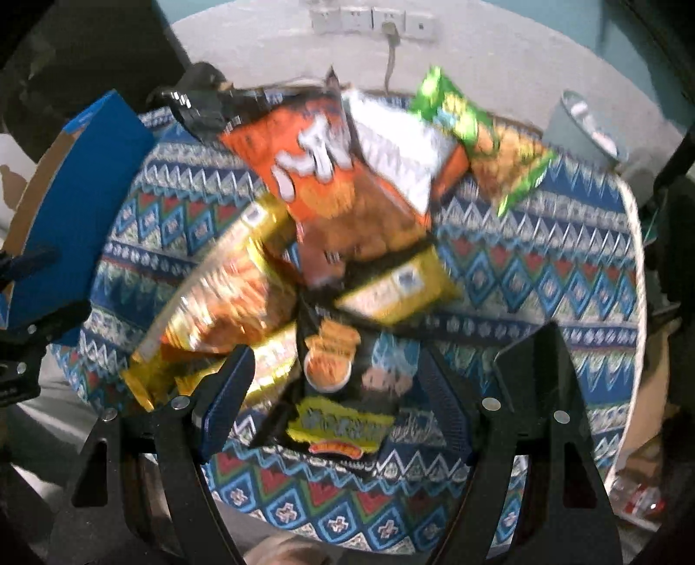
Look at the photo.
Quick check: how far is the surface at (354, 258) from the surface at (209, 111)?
17.0 cm
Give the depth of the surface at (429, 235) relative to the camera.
20.8 cm
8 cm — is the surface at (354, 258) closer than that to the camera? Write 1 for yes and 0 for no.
0
